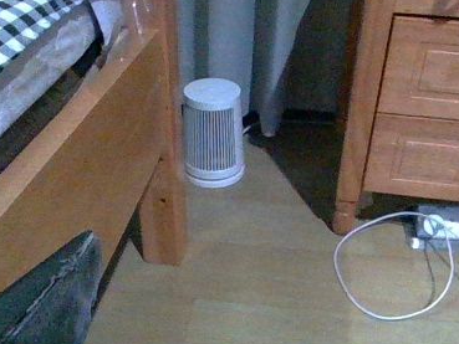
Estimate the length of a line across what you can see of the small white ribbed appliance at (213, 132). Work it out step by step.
Actual size ≈ 22.2 cm
Edges: (211, 77), (215, 187)
Size in the image = √((215 - 211)² + (187 - 77)²) = 110 px
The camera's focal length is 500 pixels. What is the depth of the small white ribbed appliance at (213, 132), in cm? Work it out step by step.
Distance from the camera = focal length × actual size / size in the image = 500 × 22.2 / 110 = 100.9 cm
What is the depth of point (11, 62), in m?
0.335
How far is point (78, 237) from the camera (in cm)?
10.1
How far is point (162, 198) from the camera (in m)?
0.742
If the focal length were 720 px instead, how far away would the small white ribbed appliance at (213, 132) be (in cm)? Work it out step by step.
Distance from the camera = focal length × actual size / size in the image = 720 × 22.2 / 110 = 145.3 cm
